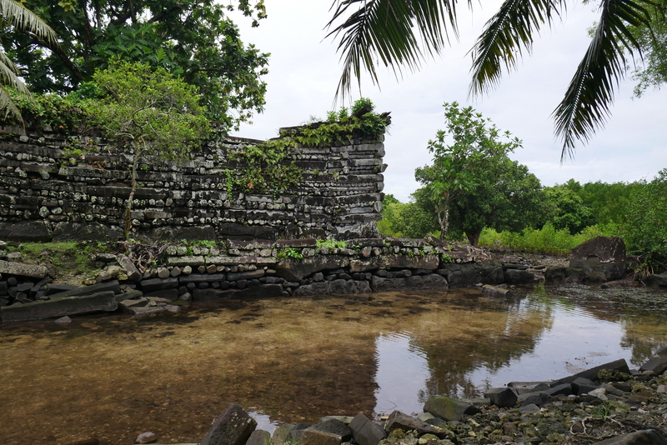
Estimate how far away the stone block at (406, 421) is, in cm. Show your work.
Opposite edges: (384, 428), (424, 423)
Actual span ≈ 28.3 cm
Span in pixels = √((424 - 384)² + (428 - 423)²) = 40 px
Focal length ≈ 380 px
Depth = focal length · actual span / span in pixels = 380 · 28.3 / 40 = 268.9 cm
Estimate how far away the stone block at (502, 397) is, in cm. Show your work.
Opposite edges: (484, 396), (517, 396)
Actual span ≈ 28.8 cm
Span in pixels = 517 - 484 = 33 px
Depth = focal length · actual span / span in pixels = 380 · 28.8 / 33 = 331.6 cm
